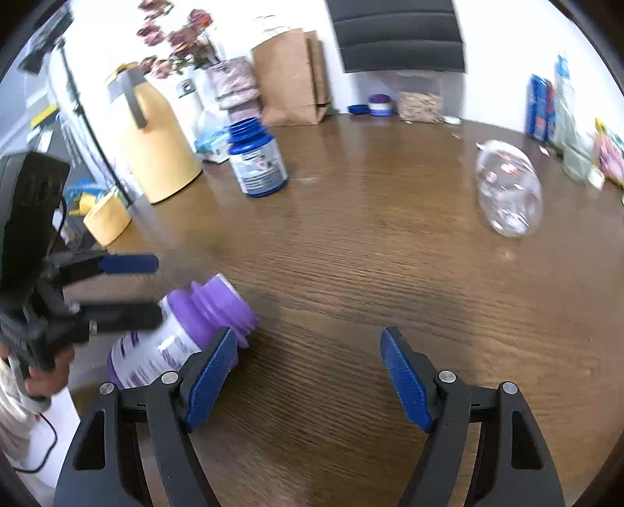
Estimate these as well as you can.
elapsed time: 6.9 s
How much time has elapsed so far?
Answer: So far, 6.9 seconds have elapsed.
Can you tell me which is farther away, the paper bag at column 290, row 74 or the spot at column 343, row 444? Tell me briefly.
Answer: It's the paper bag at column 290, row 74.
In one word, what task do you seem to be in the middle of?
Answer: Grasping
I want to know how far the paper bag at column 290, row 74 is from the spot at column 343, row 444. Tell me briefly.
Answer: roughly 26 in
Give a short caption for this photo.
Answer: Grippers at a cluttered wooden table
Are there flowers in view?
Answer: Yes, there are some dusky pink flowers at the back of the table.
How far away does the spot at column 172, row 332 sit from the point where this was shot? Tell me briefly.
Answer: Approximately 4 in.
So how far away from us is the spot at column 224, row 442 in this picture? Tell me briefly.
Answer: Roughly 5 in.
